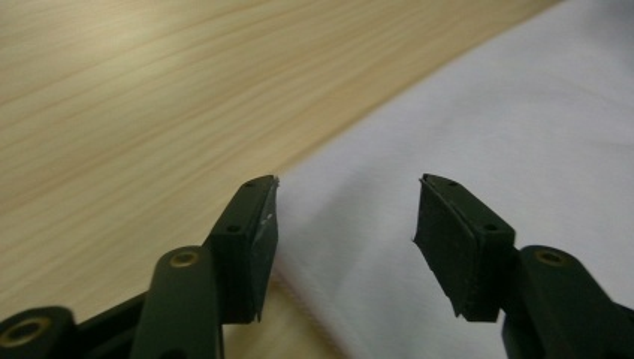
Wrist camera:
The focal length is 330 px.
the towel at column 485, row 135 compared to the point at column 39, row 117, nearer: the point at column 39, row 117
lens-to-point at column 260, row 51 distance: 182 mm
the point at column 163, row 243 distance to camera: 123 mm
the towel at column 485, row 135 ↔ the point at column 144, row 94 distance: 183 mm
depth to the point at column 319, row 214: 142 mm
